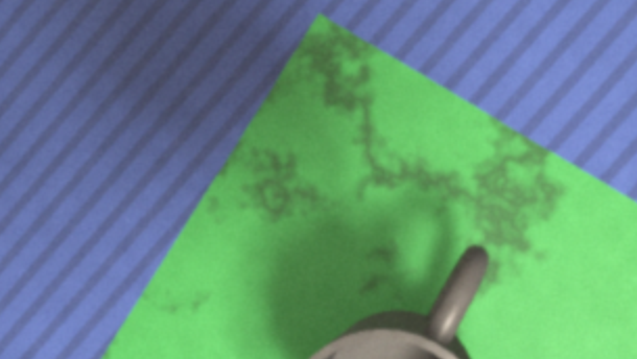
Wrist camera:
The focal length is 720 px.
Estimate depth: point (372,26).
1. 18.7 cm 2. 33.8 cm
2.
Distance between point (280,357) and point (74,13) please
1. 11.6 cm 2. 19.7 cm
2.
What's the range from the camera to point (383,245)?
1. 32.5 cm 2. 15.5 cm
1.
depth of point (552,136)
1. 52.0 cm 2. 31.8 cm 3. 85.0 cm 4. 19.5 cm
2.
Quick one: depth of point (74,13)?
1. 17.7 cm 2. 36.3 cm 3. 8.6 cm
2.
